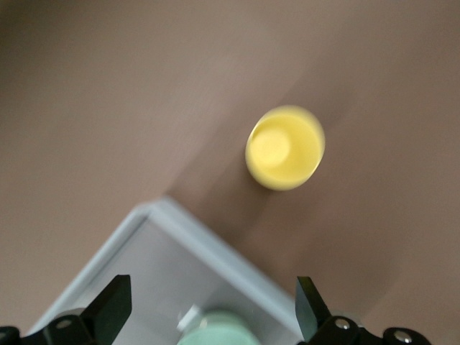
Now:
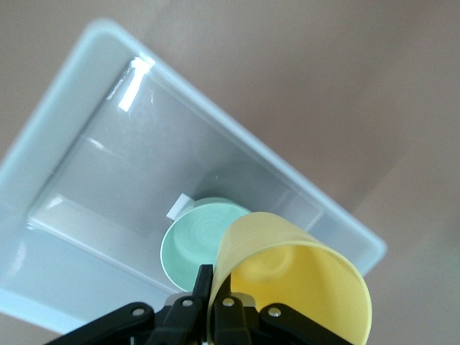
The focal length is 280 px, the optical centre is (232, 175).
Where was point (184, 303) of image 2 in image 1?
on the gripper
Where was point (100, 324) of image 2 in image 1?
on the gripper
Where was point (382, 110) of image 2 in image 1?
[370, 246]
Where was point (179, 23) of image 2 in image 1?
[199, 179]
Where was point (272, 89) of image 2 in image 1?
[272, 228]
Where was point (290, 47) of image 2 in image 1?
[287, 196]
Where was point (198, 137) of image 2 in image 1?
[208, 264]
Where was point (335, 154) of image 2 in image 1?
[328, 282]
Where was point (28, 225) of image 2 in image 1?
hidden
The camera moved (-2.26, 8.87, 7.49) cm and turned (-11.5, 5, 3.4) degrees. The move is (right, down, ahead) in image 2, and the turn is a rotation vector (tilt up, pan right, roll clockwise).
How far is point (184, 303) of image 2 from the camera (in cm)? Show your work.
In image 1: it moves with the camera, so can't triangulate
Depth ≈ 11.7 cm
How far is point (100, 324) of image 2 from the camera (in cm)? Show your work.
In image 1: it moves with the camera, so can't triangulate
Depth ≈ 10.1 cm
